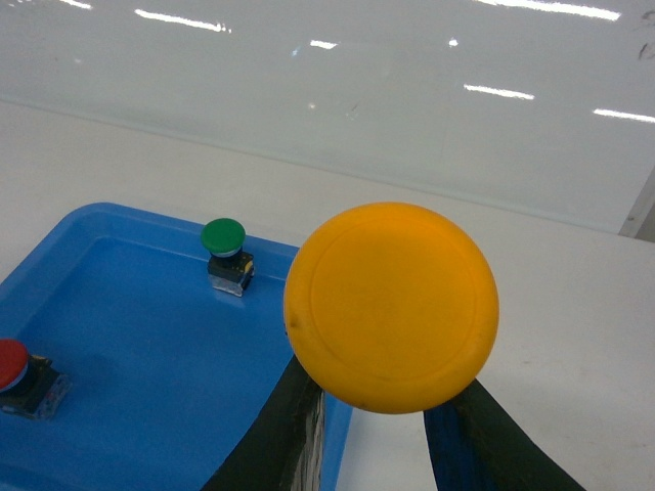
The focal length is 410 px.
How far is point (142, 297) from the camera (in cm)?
39.1
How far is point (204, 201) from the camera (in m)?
0.48
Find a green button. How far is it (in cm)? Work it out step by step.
Pixel: (223, 234)
Edge pixels: (209, 250), (237, 222)
Size in pixels = √((237 - 209)² + (250 - 222)²) = 40 px
Actual size ≈ 3.4 cm
Distance = focal length × actual size / size in pixels = 410 × 3.4 / 40 = 34.9 cm
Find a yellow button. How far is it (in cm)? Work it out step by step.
Pixel: (392, 297)
Edge pixels: (285, 307), (497, 307)
Size in pixels = 497 - 285 = 212 px
Actual size ≈ 3.7 cm
Distance = focal length × actual size / size in pixels = 410 × 3.7 / 212 = 7.2 cm
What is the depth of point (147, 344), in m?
0.36
